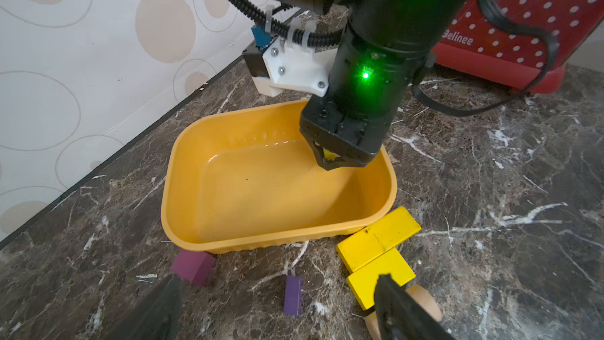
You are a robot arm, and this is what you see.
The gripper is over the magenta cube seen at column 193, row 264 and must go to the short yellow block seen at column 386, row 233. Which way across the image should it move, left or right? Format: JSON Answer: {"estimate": "right"}
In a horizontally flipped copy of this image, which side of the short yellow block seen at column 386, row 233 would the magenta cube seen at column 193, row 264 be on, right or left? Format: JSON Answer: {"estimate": "right"}
